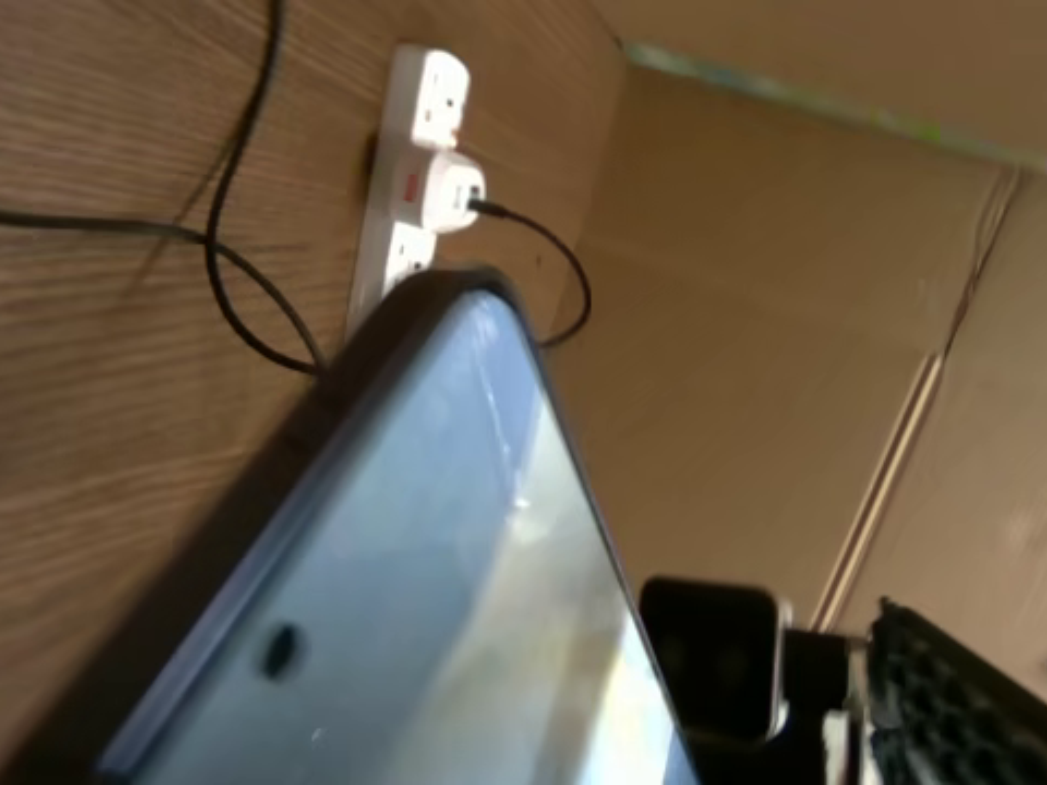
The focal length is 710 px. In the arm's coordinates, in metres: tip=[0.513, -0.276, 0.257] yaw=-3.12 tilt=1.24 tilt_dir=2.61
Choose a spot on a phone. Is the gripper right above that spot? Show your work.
Phone: pixel (384, 633)
Spot straight below the gripper: (586, 644)
Offset right in the picture ~ -0.015 m
Offset up in the picture ~ 0.043 m
Picture right, in the arm's axes = (cos(yaw), sin(yaw)) = (cos(-3.12), sin(-3.12)) = (-1.000, -0.022)
Picture up, in the arm's axes = (-sin(yaw), cos(yaw)) = (0.022, -1.000)
Move = offset right * picture right + offset up * picture up = -0.015 * (-1.000, -0.022) + 0.043 * (0.022, -1.000) = (0.016, -0.043) m
New position = tip + move = (0.513, -0.276) + (0.016, -0.043) = (0.529, -0.319) m
Length of the move = sqrt(0.016**2 + (-0.043)**2) = 0.046 m
Lined up (within 0.02 m)? 0.046 >= 0.02, so no
